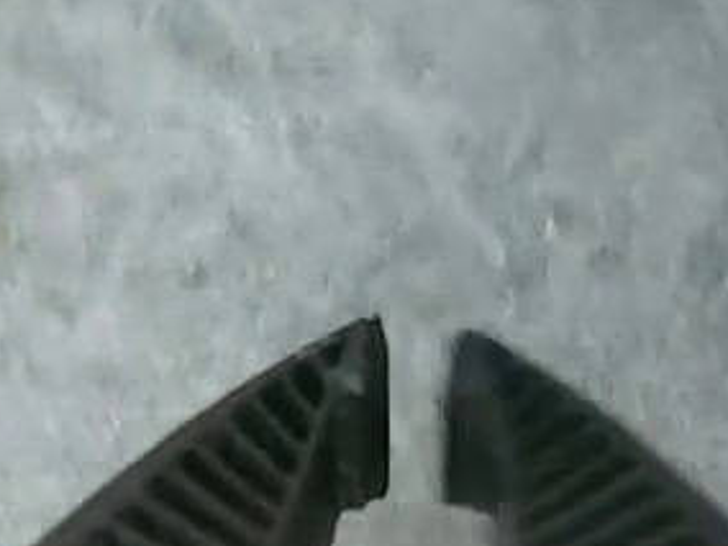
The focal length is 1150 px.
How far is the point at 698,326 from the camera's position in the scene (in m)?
0.202

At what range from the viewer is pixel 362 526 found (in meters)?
0.213

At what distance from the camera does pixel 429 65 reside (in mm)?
196

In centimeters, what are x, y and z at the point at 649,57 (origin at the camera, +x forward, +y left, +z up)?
(19.3, -4.9, 3.7)

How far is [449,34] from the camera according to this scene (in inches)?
7.67

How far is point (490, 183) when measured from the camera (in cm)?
19.9

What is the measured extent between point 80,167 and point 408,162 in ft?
0.185

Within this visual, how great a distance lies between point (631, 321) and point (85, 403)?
0.097 m

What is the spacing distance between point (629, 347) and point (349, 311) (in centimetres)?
5.0

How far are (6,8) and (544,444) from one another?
133 mm

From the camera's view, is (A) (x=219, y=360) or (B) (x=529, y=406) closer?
(B) (x=529, y=406)

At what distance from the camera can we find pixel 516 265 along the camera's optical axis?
0.662 feet

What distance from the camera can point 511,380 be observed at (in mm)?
118

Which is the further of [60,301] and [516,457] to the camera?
[60,301]

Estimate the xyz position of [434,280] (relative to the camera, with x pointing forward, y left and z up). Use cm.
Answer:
(20.3, -1.2, -0.1)

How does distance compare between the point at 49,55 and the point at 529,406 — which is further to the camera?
the point at 49,55

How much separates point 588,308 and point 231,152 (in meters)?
0.068

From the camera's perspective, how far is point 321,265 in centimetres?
20.4

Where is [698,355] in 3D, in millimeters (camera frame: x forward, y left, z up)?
(203, -60, -15)

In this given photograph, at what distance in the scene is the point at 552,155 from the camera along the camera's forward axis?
19.8cm

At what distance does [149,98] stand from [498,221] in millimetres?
63
